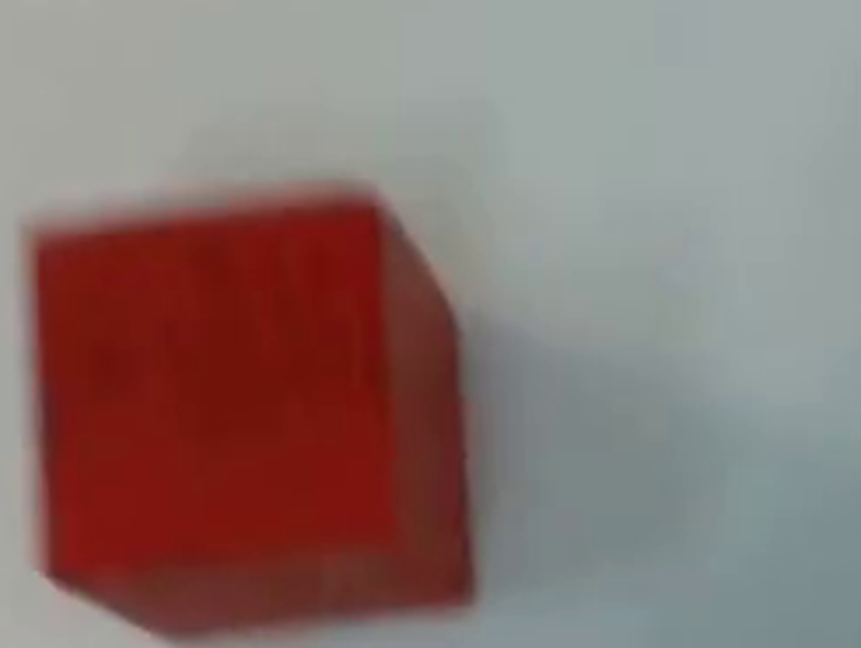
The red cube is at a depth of 28.6 centimetres.
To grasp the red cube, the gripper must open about 6.3 centimetres.
